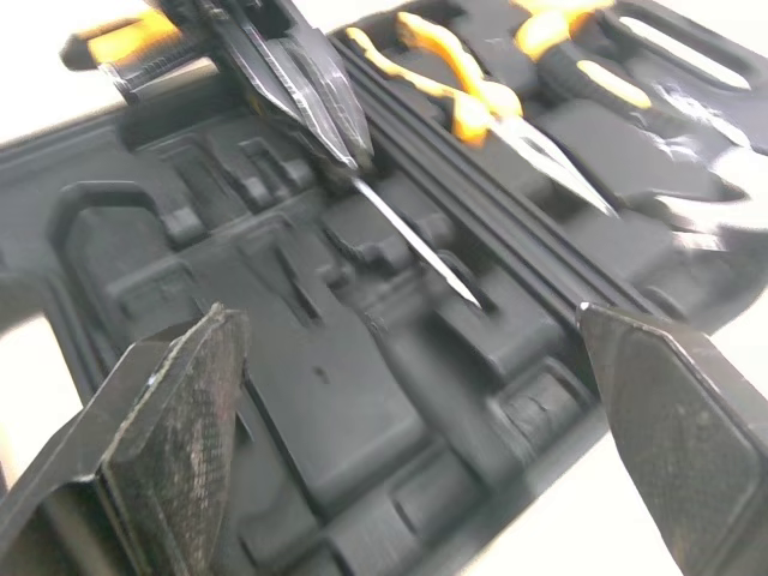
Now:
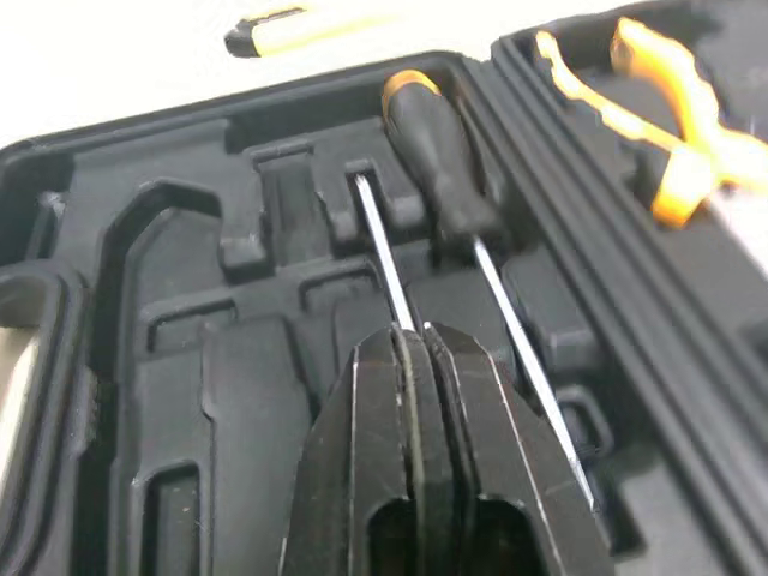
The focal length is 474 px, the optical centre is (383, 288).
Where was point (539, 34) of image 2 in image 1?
[349, 29]
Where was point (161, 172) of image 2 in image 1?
[75, 178]
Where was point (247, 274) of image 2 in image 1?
[190, 240]
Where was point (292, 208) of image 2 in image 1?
[202, 186]
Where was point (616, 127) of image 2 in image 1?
[422, 89]
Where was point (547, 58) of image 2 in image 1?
[361, 46]
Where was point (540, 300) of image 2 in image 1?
[407, 203]
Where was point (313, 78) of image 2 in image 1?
[184, 82]
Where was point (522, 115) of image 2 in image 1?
[358, 89]
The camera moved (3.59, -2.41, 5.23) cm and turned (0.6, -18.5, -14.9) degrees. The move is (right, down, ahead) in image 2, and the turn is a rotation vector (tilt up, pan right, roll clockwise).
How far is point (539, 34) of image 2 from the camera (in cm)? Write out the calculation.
In image 1: (349, 29)
Lens distortion: small
With the camera's turn undone = (349, 29) rotated by (-0.6, 18.5, 14.9) degrees = (575, 42)
Parallax in x = 575 - 539 = 36 px
Pixels from centre = 575 - 383 = 192 px
Depth = (focal length * move right - pixels from centre * move ahead) / parallax = (474 * 3.59 - 192 * 5.23) / 36 = (1701.66 - 1004.16) / 36 = 697.5 / 36 = 19.4 cm
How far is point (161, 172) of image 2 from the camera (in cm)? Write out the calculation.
In image 1: (75, 178)
Lens distortion: small
With the camera's turn undone = (75, 178) rotated by (-0.6, 18.5, 14.9) degrees = (291, 149)
Parallax in x = 291 - 161 = 130 px
Pixels from centre = 291 - 383 = -92 px
Depth = (focal length * move right - pixels from centre * move ahead) / parallax = (474 * 3.59 - (-92) * 5.23) / 130 = (1701.66 - (-481.16)) / 130 = 2182.82 / 130 = 16.8 cm
